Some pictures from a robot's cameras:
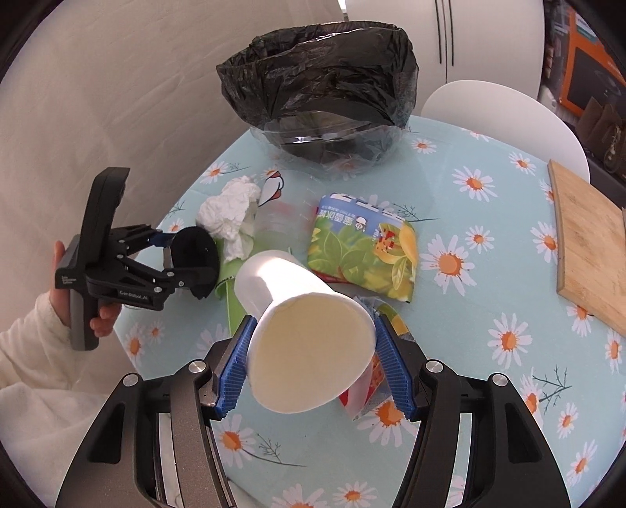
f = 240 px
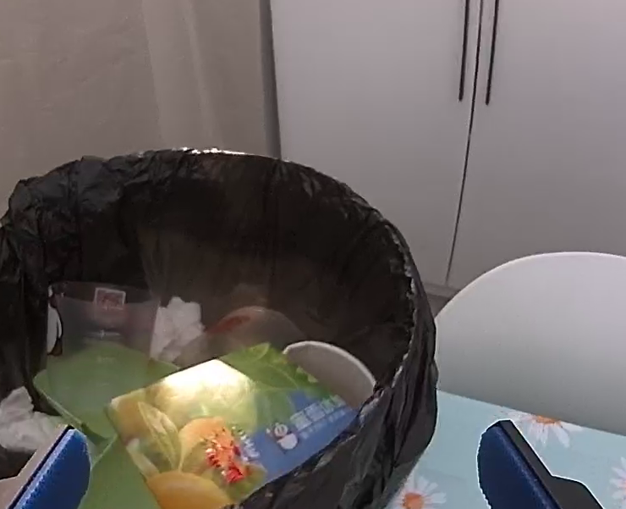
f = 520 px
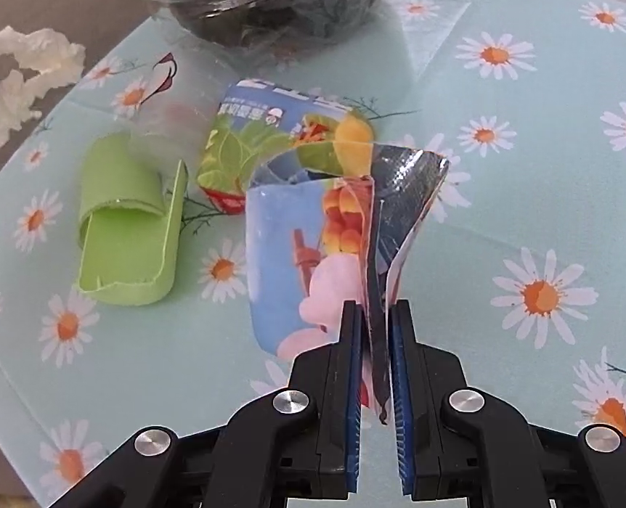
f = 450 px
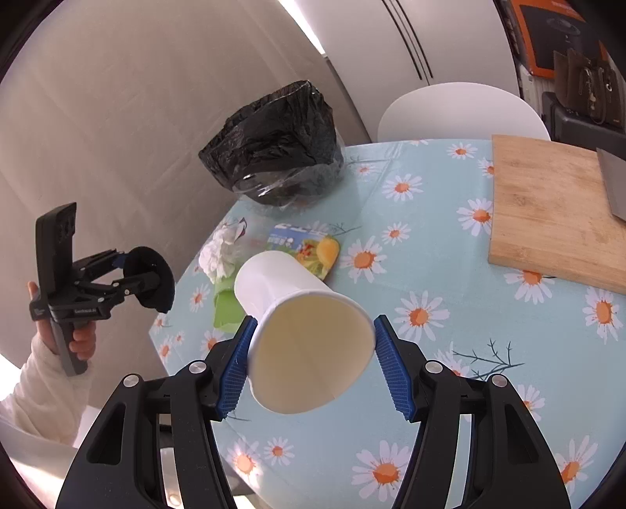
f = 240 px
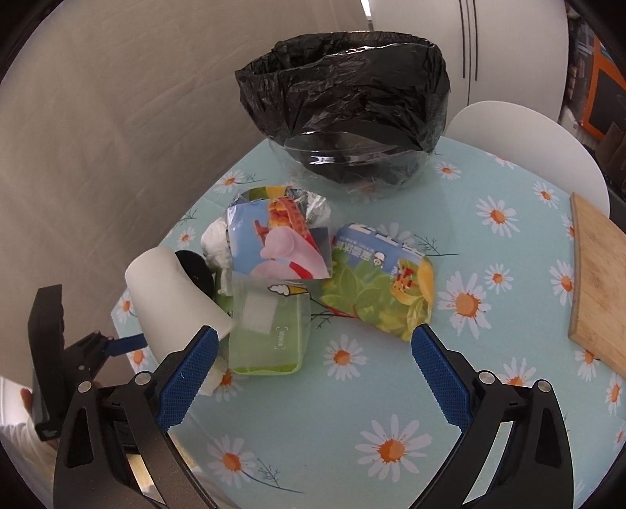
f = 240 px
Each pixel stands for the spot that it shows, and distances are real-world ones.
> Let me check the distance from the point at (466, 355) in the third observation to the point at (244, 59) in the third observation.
about 30.6 centimeters
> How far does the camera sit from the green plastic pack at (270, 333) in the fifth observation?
about 20.2 centimeters
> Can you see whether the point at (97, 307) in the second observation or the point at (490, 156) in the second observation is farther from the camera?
the point at (490, 156) in the second observation
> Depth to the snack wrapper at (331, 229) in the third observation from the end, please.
about 13.8 centimeters
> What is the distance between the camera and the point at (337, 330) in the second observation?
about 32.7 centimeters
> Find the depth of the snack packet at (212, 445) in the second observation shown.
about 22.6 centimeters
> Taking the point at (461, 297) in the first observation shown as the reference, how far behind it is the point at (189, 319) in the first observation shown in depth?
about 6.4 centimeters
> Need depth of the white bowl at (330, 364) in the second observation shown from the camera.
about 27.8 centimeters
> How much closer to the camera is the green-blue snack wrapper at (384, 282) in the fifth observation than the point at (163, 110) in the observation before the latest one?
36.8 centimeters
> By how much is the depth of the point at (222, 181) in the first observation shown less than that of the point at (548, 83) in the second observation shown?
66.0 centimeters
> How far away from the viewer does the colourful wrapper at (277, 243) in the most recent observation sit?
about 19.3 centimeters
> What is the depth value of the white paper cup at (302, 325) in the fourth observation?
about 10.7 centimeters
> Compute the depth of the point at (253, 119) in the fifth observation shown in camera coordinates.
about 24.8 centimeters
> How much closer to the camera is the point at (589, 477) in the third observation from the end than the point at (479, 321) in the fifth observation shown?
13.5 centimeters
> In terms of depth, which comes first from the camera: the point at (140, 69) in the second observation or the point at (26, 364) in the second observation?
the point at (26, 364) in the second observation
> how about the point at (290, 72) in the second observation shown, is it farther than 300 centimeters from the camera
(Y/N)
N
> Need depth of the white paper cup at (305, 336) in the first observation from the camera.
about 11.2 centimeters
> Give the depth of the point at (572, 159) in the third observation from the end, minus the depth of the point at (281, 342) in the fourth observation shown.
13.7 centimeters
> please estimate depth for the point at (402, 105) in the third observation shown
about 30.2 centimeters
